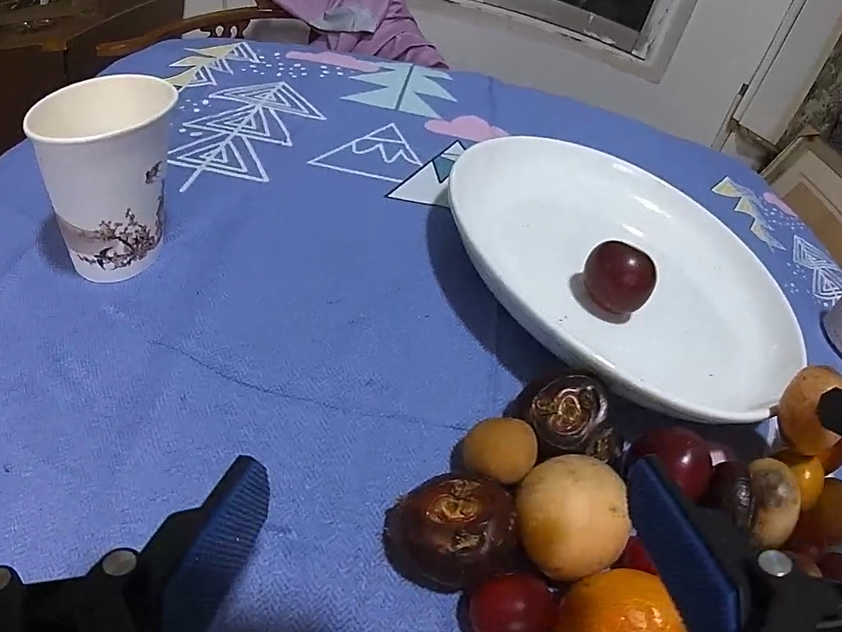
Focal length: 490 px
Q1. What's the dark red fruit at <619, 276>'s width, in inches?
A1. 1.6 inches, roughly.

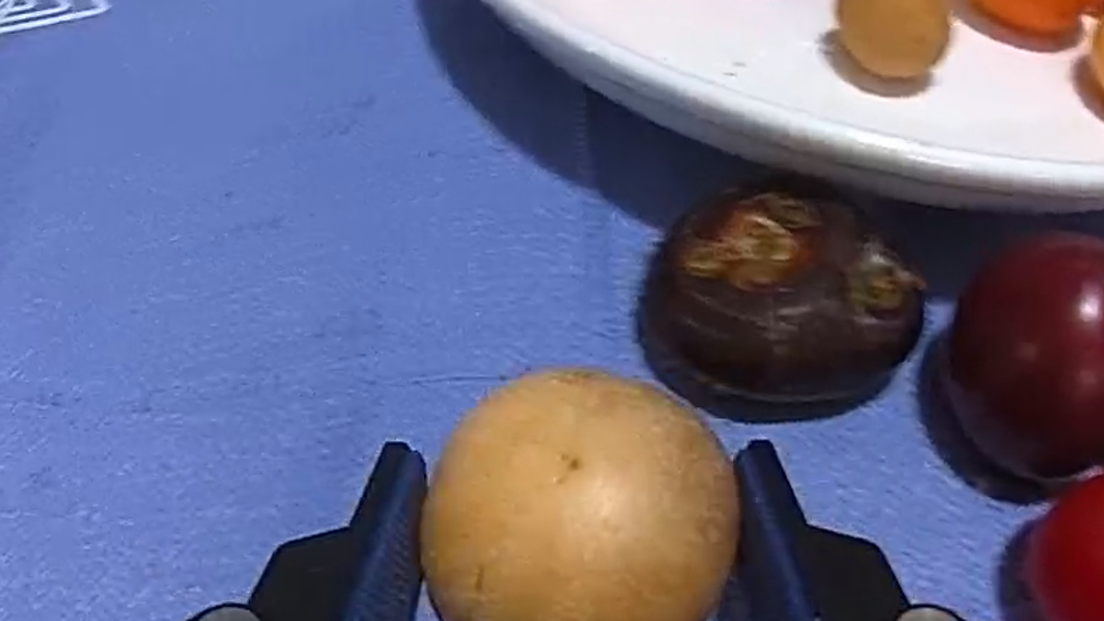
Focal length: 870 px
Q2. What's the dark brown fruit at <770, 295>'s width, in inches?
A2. 1.7 inches, roughly.

